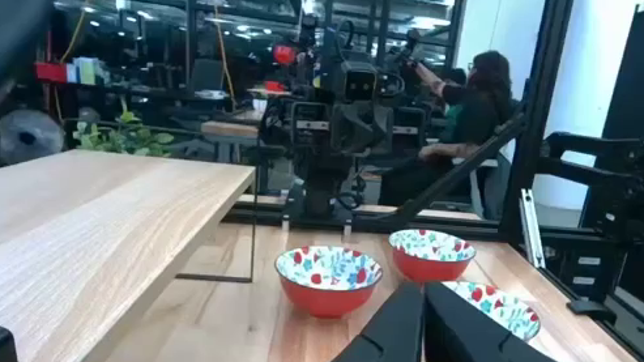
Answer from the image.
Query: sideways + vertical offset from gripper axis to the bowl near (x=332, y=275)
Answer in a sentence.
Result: In the end effector's frame, pointing the fingers straight at the bowl near (x=332, y=275) calls for a shift of 7.8 cm to the left and 17.8 cm down.
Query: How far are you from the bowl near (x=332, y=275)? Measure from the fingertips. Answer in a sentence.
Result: Measured from the fingertips, the bowl near (x=332, y=275) is 42.6 cm away.
